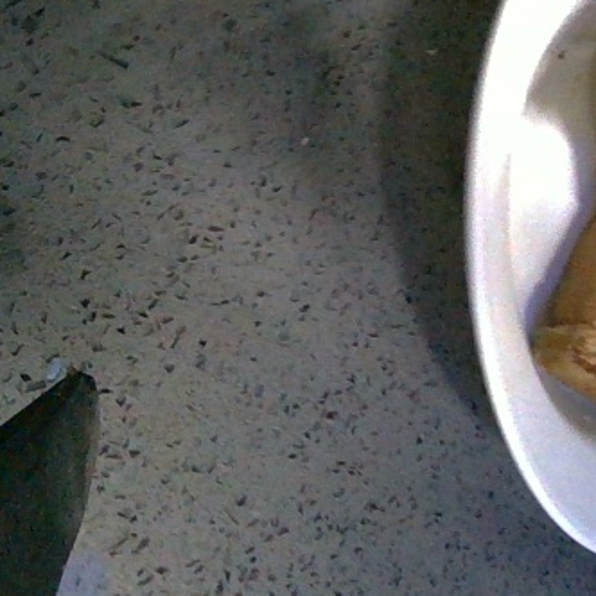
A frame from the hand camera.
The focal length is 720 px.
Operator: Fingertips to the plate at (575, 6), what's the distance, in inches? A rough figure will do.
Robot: The distance from the fingertips to the plate is 6 in.
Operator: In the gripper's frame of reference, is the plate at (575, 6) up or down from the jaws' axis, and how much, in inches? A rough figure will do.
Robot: In gripper coordinates, the vertical correction needed to align with the plate at (575, 6) is 1 in up.
